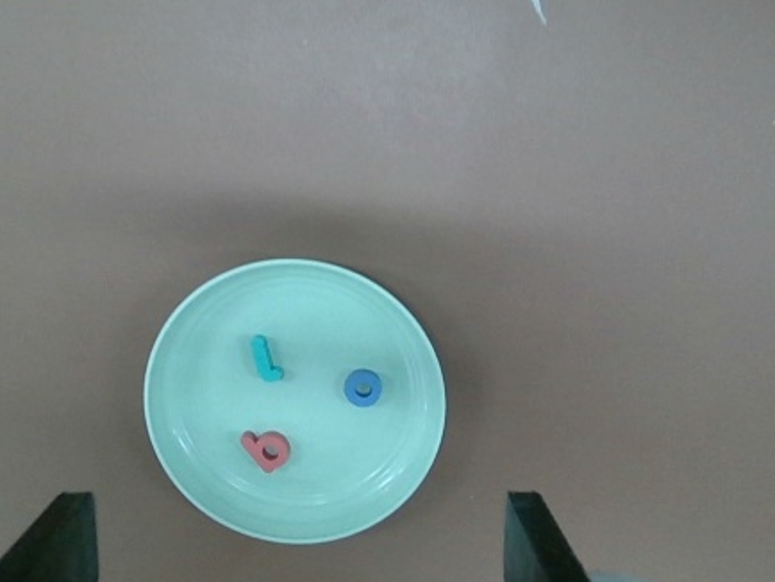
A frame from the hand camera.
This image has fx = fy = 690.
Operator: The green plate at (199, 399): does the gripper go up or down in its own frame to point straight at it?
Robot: down
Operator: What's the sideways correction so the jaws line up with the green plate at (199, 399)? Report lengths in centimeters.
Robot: left 9.1 cm
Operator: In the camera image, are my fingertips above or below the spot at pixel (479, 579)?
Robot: above
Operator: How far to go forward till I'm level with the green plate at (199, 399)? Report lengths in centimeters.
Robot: 30.2 cm
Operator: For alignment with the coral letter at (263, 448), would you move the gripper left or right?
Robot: left
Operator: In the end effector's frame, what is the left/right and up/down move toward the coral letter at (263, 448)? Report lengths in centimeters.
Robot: left 4.7 cm, down 10.5 cm
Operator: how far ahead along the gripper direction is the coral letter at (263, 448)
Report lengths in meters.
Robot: 0.303 m
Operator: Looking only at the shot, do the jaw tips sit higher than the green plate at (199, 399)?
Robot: no
